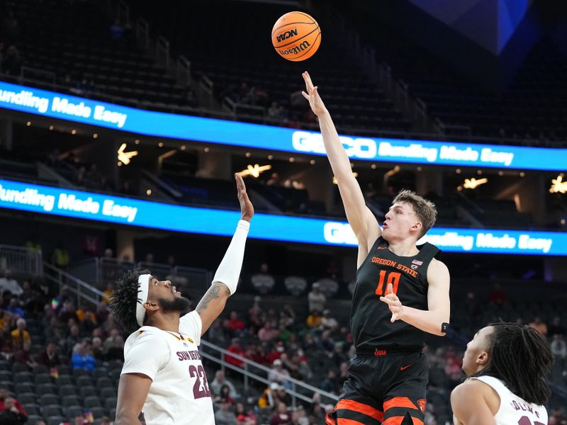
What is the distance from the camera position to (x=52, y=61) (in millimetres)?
27516

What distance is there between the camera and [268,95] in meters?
31.1

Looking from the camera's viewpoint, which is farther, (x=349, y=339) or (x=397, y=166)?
(x=397, y=166)

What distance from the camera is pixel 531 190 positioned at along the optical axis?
32750mm

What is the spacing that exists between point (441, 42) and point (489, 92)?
107 inches

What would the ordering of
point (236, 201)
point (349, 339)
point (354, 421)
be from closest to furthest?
point (354, 421) < point (349, 339) < point (236, 201)

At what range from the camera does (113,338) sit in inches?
687

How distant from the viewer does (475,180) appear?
111 ft

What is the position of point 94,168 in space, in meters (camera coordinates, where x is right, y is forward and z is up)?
(-5.13, 25.75, 1.18)

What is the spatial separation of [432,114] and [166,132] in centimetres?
992

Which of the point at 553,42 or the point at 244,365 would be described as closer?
the point at 244,365

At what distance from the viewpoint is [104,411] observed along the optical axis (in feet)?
49.6

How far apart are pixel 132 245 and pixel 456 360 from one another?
35.6 ft

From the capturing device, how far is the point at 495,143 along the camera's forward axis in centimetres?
3052

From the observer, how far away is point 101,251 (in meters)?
27.2

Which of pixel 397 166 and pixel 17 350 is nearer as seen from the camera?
pixel 17 350

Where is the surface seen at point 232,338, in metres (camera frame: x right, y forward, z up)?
(-1.10, 20.56, -2.74)

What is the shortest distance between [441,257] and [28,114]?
13768 mm

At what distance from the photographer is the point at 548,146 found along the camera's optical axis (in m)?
30.9

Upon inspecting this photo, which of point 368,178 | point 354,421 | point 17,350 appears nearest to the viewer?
point 354,421

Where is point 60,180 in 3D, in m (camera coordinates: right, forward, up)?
(-5.76, 24.52, 0.82)

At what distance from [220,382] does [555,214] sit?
19.1m

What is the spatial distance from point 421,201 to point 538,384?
5.06 ft
